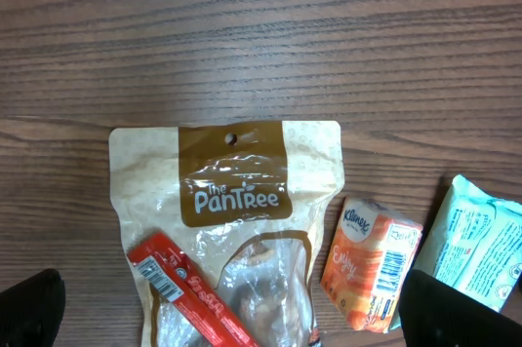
<question>From the fingertips, how far forward (along the gripper axis) is the orange tissue pack seen at <377, 235>? Roughly is fine.</question>
<answer>85 mm</answer>
<question>The teal pack seen at <481, 240> or the tan PanTree snack pouch seen at <229, 186>: which one is nearer the fingertips?</question>
<answer>The tan PanTree snack pouch</answer>
<question>Quick one: lateral offset from the jaws to the orange tissue pack seen at <377, 235>? Roughly is fine.</question>
<answer>91 mm right</answer>
